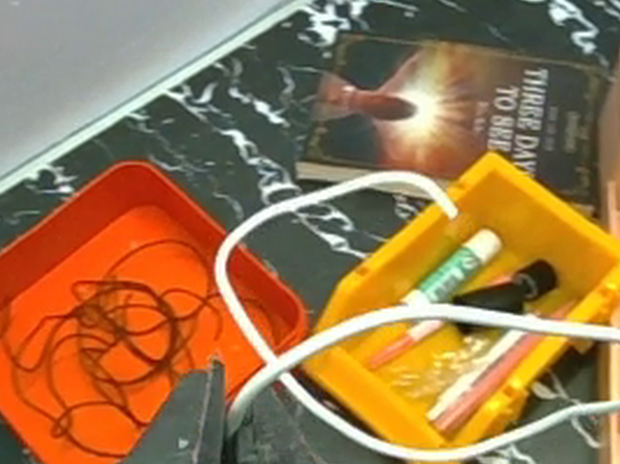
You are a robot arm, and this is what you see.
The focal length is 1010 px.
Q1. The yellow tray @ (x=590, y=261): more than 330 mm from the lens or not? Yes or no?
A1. yes

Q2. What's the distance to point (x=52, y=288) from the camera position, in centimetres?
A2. 70.1 cm

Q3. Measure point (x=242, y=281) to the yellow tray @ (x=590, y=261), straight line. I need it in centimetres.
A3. 22.8 cm

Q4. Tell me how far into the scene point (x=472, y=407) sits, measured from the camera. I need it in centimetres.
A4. 63.5 cm

